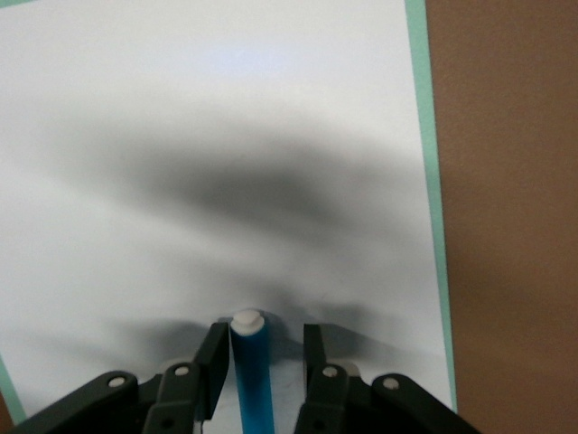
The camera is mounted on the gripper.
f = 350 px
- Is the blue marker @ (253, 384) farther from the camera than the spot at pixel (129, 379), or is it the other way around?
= blue marker @ (253, 384)
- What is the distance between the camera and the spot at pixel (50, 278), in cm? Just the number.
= 16
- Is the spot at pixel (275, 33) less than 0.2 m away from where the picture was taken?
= Yes.
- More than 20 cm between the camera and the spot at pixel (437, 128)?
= No.
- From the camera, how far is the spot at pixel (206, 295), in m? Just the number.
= 0.16
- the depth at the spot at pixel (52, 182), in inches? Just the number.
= 6
